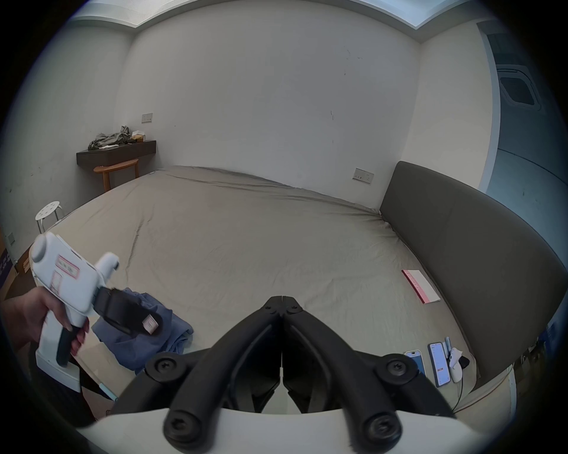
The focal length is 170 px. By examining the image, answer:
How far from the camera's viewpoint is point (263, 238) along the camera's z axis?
2.181 feet

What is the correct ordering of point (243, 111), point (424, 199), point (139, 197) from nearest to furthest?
1. point (139, 197)
2. point (424, 199)
3. point (243, 111)

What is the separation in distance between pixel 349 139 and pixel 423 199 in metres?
0.716

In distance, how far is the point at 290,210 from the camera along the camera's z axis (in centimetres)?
95.5

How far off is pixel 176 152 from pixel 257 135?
2.741 ft

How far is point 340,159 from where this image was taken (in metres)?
1.237

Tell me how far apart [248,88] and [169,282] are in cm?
140.5

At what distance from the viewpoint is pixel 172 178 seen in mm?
1027

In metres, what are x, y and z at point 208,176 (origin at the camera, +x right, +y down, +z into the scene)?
(-0.581, -0.391, 1.176)

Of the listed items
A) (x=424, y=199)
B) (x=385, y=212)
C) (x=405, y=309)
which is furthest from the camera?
(x=385, y=212)

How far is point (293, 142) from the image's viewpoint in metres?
1.211

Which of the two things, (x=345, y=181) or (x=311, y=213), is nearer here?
(x=311, y=213)

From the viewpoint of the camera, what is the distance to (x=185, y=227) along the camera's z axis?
1.983ft

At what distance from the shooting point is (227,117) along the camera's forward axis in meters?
1.139

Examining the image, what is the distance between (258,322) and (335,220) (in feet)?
3.150

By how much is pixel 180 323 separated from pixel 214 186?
0.936m

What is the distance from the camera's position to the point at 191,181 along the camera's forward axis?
1037mm

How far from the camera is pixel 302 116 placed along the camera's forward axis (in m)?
1.106

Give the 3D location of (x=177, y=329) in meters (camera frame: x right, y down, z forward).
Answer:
(-0.222, 0.212, 0.261)

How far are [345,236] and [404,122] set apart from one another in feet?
3.880

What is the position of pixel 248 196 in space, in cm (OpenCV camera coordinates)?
(-21.8, -18.4, 99.1)

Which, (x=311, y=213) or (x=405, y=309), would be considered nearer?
(x=405, y=309)
